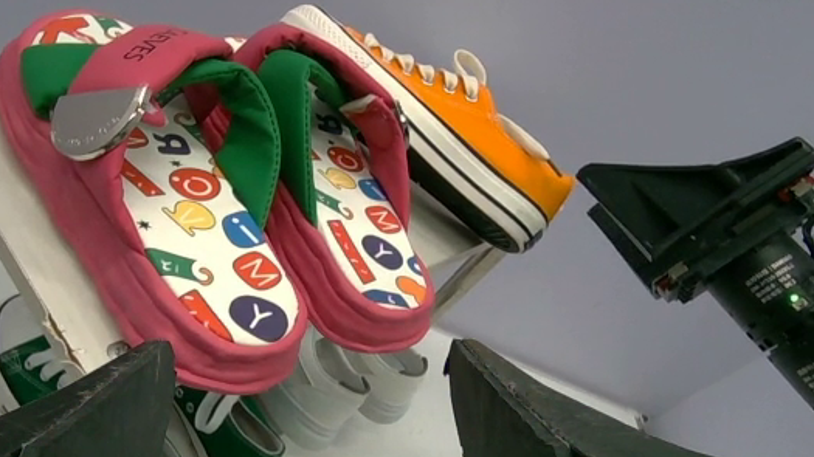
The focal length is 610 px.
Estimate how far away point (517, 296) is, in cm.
88.9
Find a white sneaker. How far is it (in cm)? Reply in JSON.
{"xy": [310, 406], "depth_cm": 57.4}
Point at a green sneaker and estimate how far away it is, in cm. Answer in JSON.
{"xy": [234, 442], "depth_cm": 51.5}
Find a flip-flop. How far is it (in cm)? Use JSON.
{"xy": [160, 209], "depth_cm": 27.4}
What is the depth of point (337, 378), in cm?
58.5
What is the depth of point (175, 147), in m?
0.31
